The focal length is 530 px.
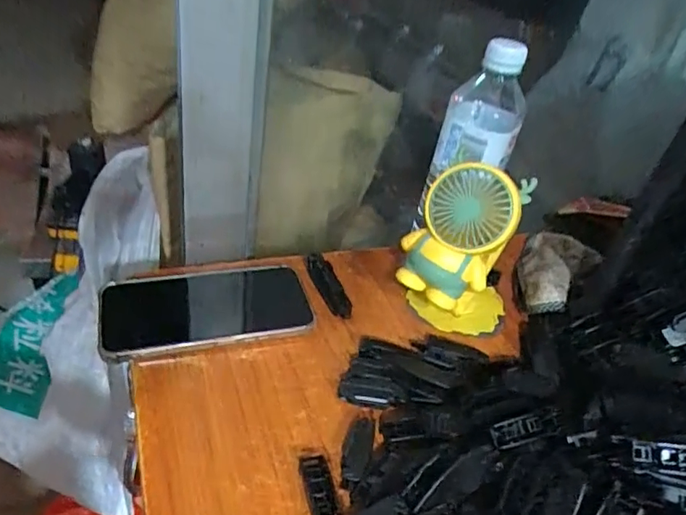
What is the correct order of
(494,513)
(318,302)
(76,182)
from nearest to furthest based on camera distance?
1. (494,513)
2. (318,302)
3. (76,182)

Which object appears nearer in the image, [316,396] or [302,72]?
[316,396]

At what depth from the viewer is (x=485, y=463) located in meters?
0.337

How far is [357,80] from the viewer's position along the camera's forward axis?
83.7cm

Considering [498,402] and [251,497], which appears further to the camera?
[498,402]

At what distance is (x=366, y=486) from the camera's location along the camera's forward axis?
331 mm

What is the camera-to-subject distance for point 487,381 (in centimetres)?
38.5

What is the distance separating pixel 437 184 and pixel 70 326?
49.5cm

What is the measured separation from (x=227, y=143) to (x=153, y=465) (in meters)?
0.257

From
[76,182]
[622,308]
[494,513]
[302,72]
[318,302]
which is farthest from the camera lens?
[76,182]

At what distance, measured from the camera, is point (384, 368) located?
1.322 ft

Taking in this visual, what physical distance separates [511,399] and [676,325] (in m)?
0.114

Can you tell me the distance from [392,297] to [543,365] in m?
0.144

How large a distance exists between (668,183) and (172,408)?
366 mm

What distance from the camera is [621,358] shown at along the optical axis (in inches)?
14.82

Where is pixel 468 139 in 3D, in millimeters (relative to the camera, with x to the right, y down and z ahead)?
(109, -103, 473)

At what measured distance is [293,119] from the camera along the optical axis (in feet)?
2.523

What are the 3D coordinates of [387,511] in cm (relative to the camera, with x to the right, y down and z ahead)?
(2.6, 15.1, 31.9)

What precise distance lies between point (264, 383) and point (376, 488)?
0.365 ft

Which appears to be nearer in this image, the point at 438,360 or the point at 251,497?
the point at 251,497

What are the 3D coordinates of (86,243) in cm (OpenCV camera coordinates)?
(-31.7, -1.7, 64.0)

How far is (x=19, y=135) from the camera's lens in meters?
1.638

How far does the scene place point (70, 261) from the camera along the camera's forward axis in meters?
1.105
